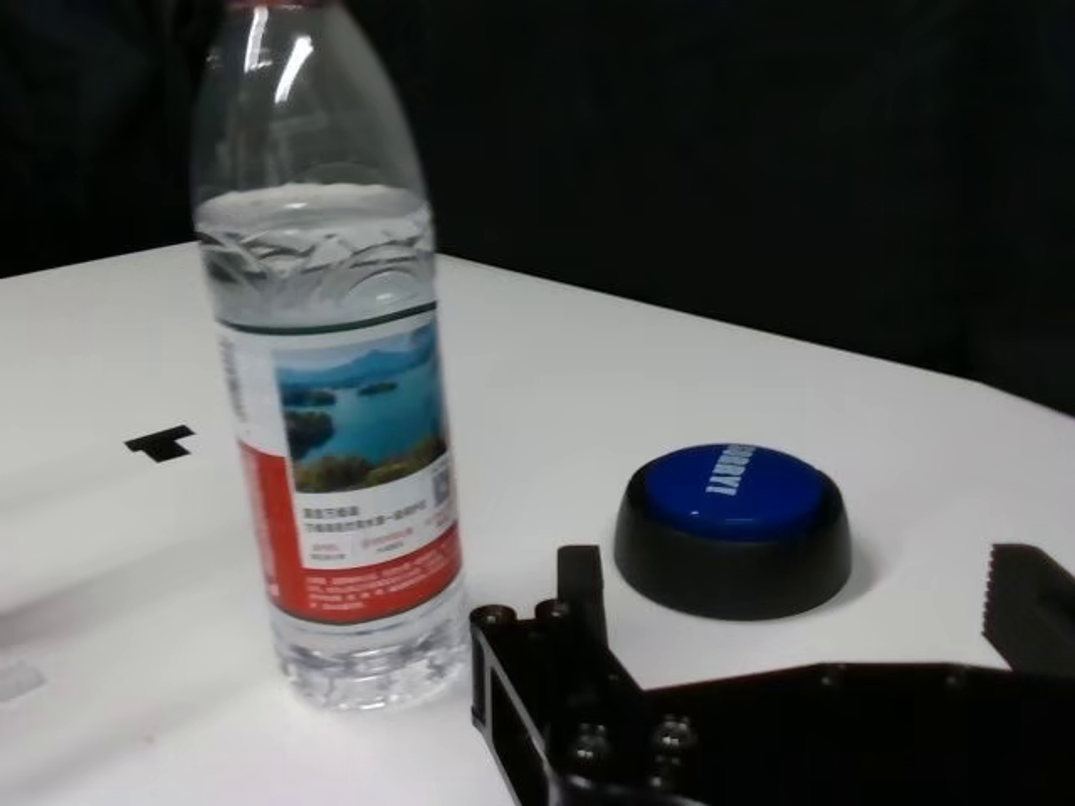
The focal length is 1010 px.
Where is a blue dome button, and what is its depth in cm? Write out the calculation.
Location: (714, 491)
Endpoints: (645, 491), (823, 491)
Size in pixels = 823 - 645 = 178 px
True size: about 6.4 cm
Depth = focal length * true size / size in pixels = 1010 * 6.4 / 178 = 36.3 cm
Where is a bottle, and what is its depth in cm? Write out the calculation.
Location: (311, 210)
Endpoints: (224, 369), (436, 328)
Size in pixels = sqrt((436 - 224)^2 + (369 - 328)^2) = 216 px
True size: about 5.7 cm
Depth = focal length * true size / size in pixels = 1010 * 5.7 / 216 = 26.7 cm
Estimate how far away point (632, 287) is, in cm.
70.3
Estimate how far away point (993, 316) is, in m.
0.535
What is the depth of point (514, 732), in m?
0.140
